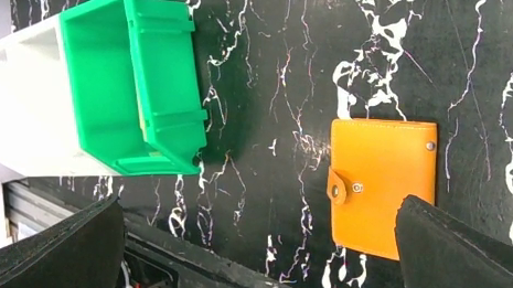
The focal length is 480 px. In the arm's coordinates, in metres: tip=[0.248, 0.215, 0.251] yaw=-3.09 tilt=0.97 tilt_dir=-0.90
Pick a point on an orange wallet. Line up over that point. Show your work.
Orange wallet: pixel (382, 169)
Spot straight below the gripper: (476, 134)
Gap right in the picture ≈ -0.064 m
Gap up in the picture ≈ -0.031 m
Picture right, in the arm's axes = (cos(yaw), sin(yaw)) = (cos(-3.09), sin(-3.09)) = (-0.999, -0.052)
Picture up, in the arm's axes = (-sin(yaw), cos(yaw)) = (0.052, -0.999)
Move = gap right * picture right + gap up * picture up = -0.064 * (-0.999, -0.052) + (-0.031) * (0.052, -0.999) = (0.062, 0.034) m
New position = tip + move = (0.248, 0.215) + (0.062, 0.034) = (0.310, 0.249) m
Length of the move = sqrt(0.062^2 + 0.034^2) = 0.071 m
Lined up to begin with (within 0.02 m)? 0.071 >= 0.02, so no
